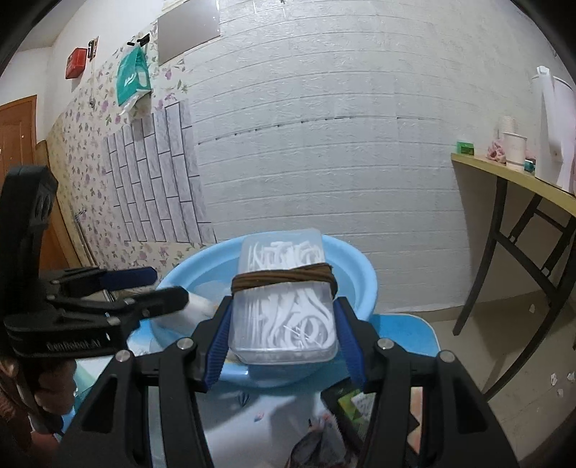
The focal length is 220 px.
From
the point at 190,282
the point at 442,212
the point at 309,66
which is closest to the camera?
the point at 190,282

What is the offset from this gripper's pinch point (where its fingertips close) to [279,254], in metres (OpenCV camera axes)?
(-0.005, -0.029, 0.005)

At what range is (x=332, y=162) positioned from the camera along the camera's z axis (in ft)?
2.113

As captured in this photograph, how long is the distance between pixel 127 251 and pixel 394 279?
1.377 m

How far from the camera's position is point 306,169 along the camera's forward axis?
670 mm

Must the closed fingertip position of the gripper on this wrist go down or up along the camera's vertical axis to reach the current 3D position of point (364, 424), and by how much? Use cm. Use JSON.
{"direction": "down", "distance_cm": 11.7}

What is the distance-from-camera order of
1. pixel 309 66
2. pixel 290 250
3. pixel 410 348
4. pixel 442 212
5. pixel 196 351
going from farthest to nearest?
pixel 442 212
pixel 309 66
pixel 410 348
pixel 290 250
pixel 196 351

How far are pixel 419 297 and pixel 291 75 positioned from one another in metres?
0.963

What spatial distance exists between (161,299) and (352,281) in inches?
7.92

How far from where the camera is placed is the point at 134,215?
917 mm

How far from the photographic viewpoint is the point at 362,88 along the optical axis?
1.688 ft

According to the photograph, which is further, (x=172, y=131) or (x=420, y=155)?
(x=172, y=131)

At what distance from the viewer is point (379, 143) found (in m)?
0.582

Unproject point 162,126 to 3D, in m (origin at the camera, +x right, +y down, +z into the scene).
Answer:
(-0.489, -0.459, 0.687)

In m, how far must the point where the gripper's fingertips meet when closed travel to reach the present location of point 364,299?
0.090

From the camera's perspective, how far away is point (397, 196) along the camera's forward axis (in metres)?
0.639

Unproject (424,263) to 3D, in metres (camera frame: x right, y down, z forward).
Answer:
(0.529, 0.080, 0.719)

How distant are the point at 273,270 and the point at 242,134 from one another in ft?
2.188

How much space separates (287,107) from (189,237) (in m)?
0.653

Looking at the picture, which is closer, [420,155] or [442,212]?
[420,155]

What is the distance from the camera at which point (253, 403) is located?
0.185 meters

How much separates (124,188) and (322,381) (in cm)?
114.5

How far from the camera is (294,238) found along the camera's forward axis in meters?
0.141

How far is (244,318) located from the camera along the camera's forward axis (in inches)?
4.22

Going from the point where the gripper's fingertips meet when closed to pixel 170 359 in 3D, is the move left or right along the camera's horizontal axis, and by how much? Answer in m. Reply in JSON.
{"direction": "left", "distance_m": 0.042}

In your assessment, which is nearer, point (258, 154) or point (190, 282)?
point (190, 282)

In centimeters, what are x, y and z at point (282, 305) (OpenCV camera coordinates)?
(-0.2, 3.2, 10.9)
